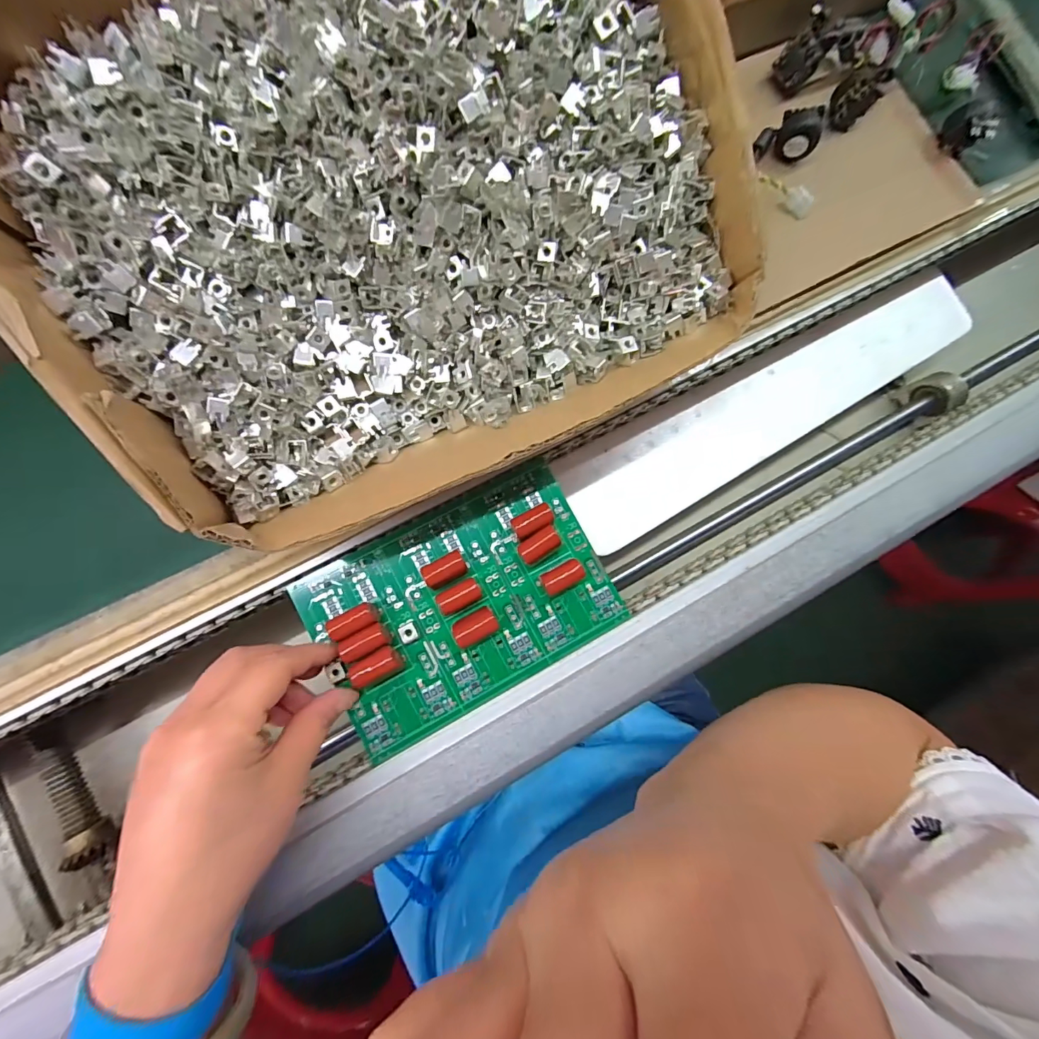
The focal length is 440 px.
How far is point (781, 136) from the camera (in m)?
0.31
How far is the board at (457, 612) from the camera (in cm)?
27.4
